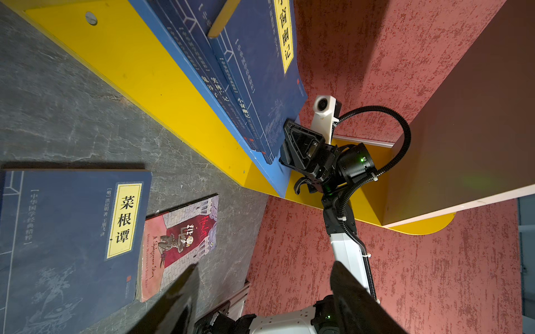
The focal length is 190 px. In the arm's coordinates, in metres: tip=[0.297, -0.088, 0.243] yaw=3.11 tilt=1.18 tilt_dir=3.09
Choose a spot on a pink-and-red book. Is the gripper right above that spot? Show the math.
Pink-and-red book: at (179, 243)
Spot straight below the gripper: (31, 180)
Gap right in the picture ≈ 0.126 m
Gap up in the picture ≈ -0.207 m
Picture right, in the arm's axes = (cos(yaw), sin(yaw)) = (cos(3.11), sin(3.11)) = (-1.000, 0.032)
Picture up, in the arm's axes = (-sin(yaw), cos(yaw)) = (-0.032, -1.000)
Move = gap right × picture right + gap up × picture up = 0.126 × (-1.000, 0.032) + (-0.207) × (-0.032, -1.000) = (-0.119, 0.211) m
Goal = tip + move = (0.297, -0.088) + (-0.119, 0.211) = (0.178, 0.123) m
Length of the move = √((-0.119)² + 0.211²) = 0.242 m
Lined up (within 0.02 m)? 0.242 ≥ 0.02, so no
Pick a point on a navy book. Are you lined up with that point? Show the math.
Navy book: at (72, 237)
Spot straight below the gripper: (31, 180)
Gap right in the picture ≈ 0.004 m
Gap up in the picture ≈ -0.070 m
Picture right, in the arm's axes = (cos(yaw), sin(yaw)) = (cos(3.11), sin(3.11)) = (-1.000, 0.032)
Picture up, in the arm's axes = (-sin(yaw), cos(yaw)) = (-0.032, -1.000)
Move = gap right × picture right + gap up × picture up = 0.004 × (-1.000, 0.032) + (-0.070) × (-0.032, -1.000) = (-0.002, 0.070) m
Goal = tip + move = (0.297, -0.088) + (-0.002, 0.070) = (0.295, -0.018) m
Length of the move = √((-0.002)² + 0.070²) = 0.070 m
Lined up (within 0.02 m)? 0.070 ≥ 0.02, so no
